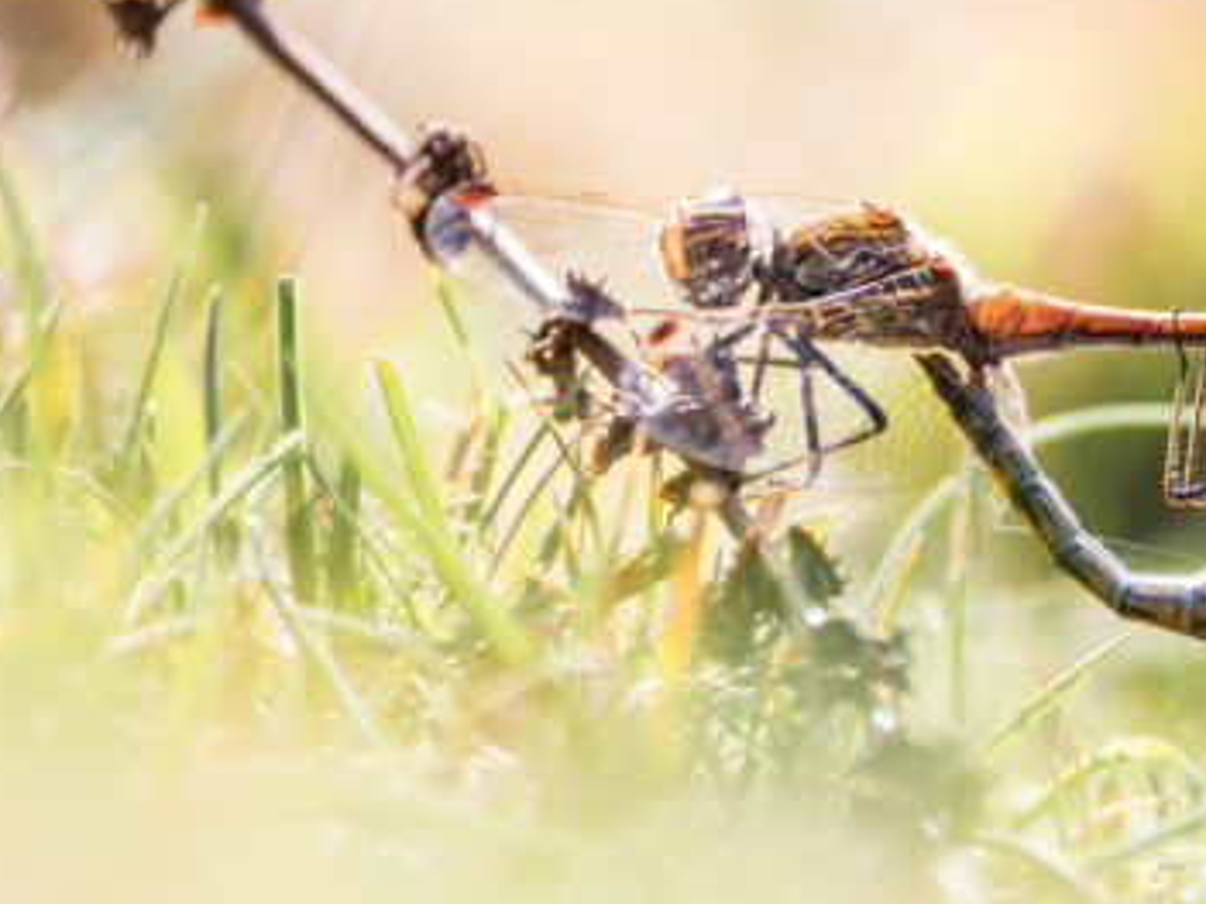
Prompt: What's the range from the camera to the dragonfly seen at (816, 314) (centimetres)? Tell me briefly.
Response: 12.7 cm from the camera.

